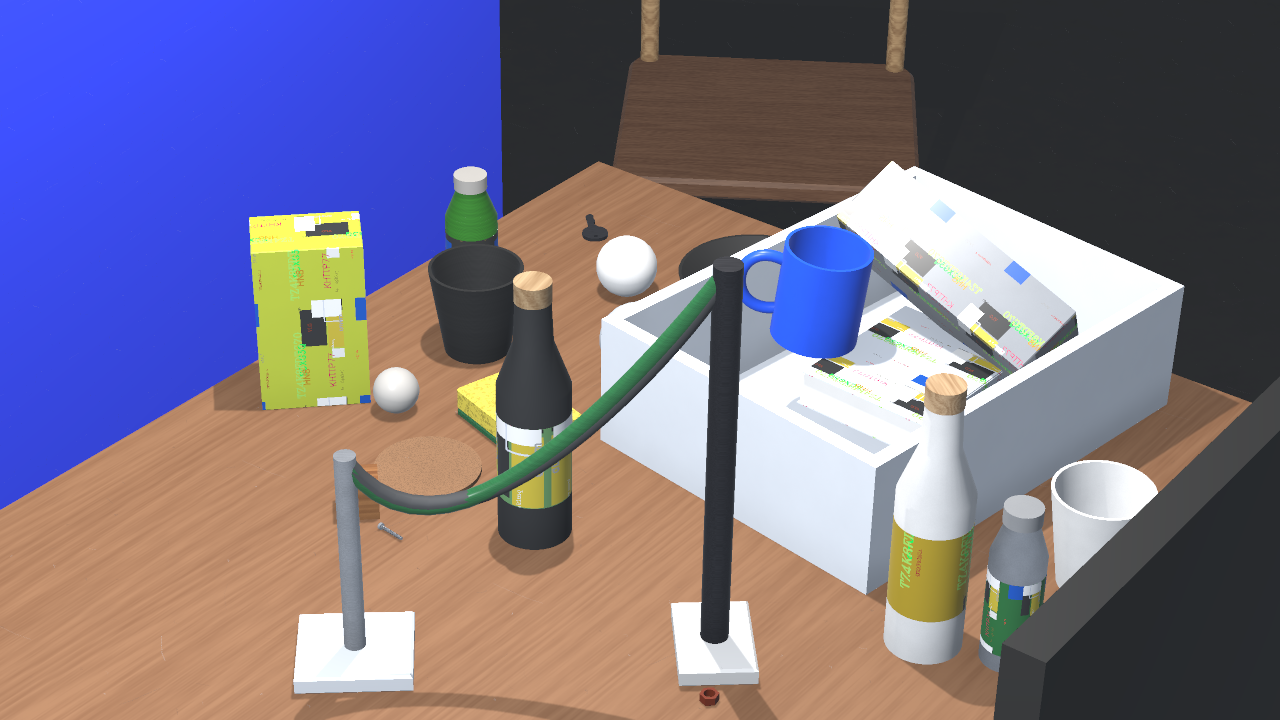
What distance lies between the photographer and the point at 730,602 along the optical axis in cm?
194.1

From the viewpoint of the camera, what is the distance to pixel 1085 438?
84.02 inches

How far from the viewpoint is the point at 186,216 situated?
2.33 m

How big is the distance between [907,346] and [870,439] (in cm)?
8.5

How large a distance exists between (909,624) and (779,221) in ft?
8.52

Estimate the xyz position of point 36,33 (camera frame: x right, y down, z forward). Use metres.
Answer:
(-0.502, -0.272, 2.104)

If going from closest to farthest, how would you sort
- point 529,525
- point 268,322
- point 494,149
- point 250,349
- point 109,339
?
point 529,525
point 268,322
point 109,339
point 250,349
point 494,149

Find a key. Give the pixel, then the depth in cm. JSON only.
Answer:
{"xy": [594, 230], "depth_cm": 246.1}

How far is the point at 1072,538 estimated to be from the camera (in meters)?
1.94

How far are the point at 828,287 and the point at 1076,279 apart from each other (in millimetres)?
273

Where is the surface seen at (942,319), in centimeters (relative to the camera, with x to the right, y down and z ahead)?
(25.8, -3.5, 216.0)

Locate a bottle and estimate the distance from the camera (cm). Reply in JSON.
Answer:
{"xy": [533, 420], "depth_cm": 195.5}

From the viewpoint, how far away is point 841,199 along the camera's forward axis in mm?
3592

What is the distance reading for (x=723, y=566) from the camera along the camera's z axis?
186.1cm

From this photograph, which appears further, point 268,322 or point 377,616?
point 268,322

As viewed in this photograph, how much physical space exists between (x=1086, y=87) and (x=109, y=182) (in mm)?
3032

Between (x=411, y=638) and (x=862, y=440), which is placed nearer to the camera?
(x=411, y=638)

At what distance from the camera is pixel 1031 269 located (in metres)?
2.26

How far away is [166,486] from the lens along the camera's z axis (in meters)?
2.09
